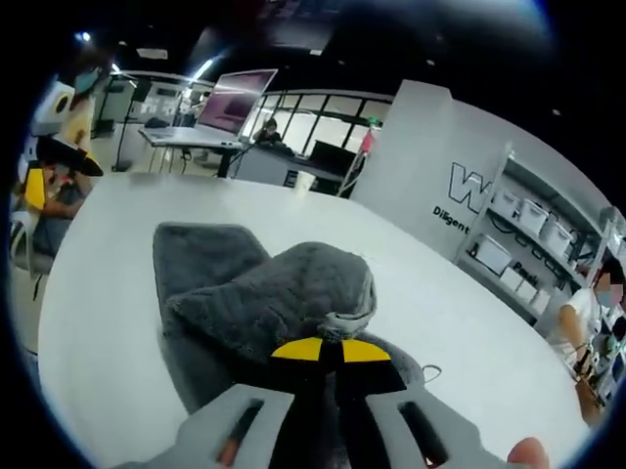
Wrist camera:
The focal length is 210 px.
What's the distance from my viewpoint to the surface at column 296, row 136? A rough figure will do. Answer in a sentence.
The distance between the lens and the surface at column 296, row 136 is 450 cm.
The surface at column 272, row 307 vs the surface at column 337, row 217: is the first one nearer the camera? Yes or no?
yes
Find the distance between the surface at column 471, row 305 and the camera. A rough figure will do. Answer in a sentence.
In this image, the depth of the surface at column 471, row 305 is roughly 49 cm.
Calculate the distance from the surface at column 272, row 307 to the surface at column 406, row 210. A rough figure will do. Answer in a sentence.
Measured point to point, the surface at column 272, row 307 and the surface at column 406, row 210 are 272 cm apart.
